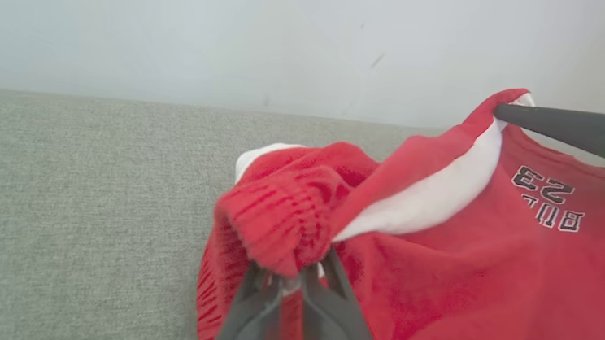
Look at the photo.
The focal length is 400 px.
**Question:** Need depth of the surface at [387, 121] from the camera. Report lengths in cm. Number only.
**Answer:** 52.4

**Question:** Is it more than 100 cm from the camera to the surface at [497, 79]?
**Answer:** No

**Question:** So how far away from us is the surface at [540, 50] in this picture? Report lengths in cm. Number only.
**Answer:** 51.9

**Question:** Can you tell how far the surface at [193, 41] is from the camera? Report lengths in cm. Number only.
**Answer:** 39.9

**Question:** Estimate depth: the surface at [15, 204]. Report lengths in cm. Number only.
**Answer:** 16.5

